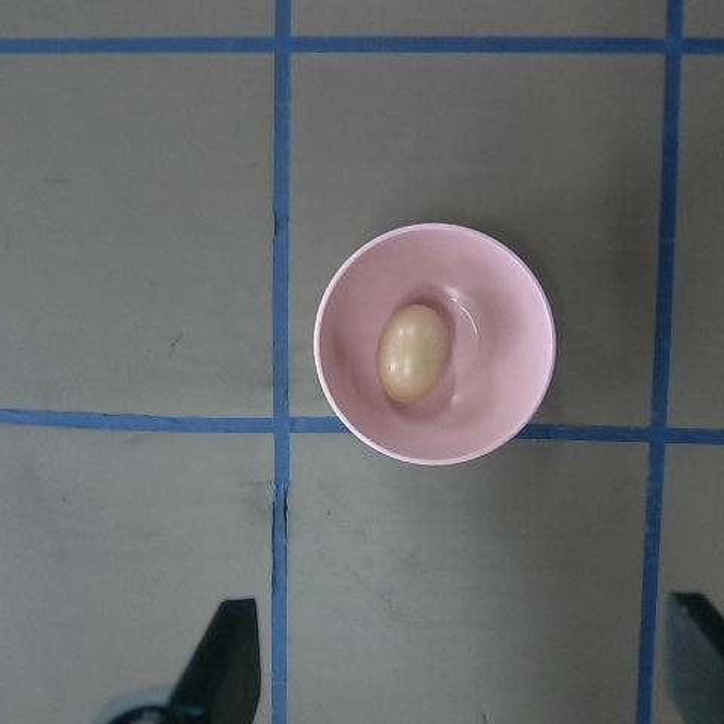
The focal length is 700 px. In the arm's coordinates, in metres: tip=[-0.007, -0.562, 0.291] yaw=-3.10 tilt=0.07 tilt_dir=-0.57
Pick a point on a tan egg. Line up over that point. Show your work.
Tan egg: at (414, 346)
Where the gripper would land: (449, 435)
Offset right in the picture ≈ -0.021 m
Offset up in the picture ≈ 0.052 m
Picture right, in the arm's axes = (cos(yaw), sin(yaw)) = (cos(-3.10), sin(-3.10)) = (-0.999, -0.042)
Picture up, in the arm's axes = (-sin(yaw), cos(yaw)) = (0.042, -0.999)
Move = offset right · picture right + offset up · picture up = -0.021 · (-0.999, -0.042) + 0.052 · (0.042, -0.999) = (0.023, -0.051) m
Goal = tip + move = (-0.007, -0.562) + (0.023, -0.051) = (0.016, -0.613) m
Length of the move = √(0.023² + (-0.051)²) = 0.056 m
Already lined up (within 0.02 m)? 0.056 ≥ 0.02, so no
